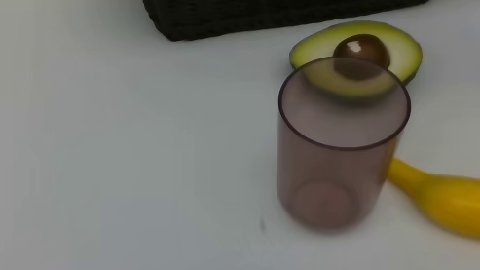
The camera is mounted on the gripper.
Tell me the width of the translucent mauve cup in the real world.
0.061 m

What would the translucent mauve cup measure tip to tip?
0.101 m

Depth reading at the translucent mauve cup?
0.345 m

